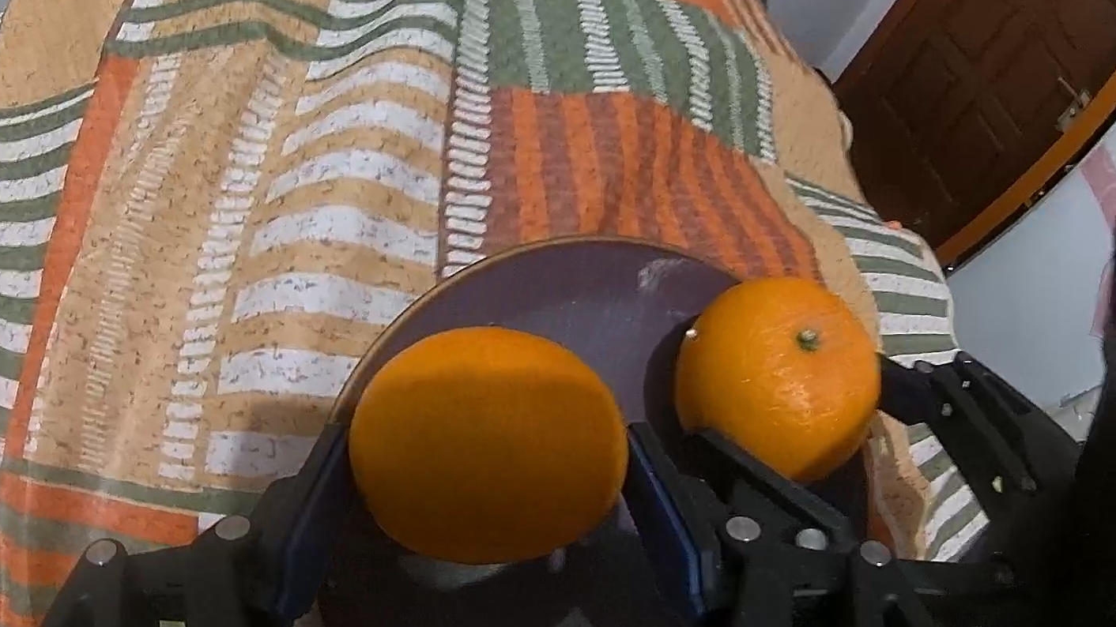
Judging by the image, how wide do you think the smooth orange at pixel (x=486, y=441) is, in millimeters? 58 mm
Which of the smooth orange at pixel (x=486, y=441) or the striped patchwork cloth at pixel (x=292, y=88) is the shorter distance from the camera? the smooth orange
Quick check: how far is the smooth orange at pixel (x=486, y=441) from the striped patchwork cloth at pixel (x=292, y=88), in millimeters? 186 mm
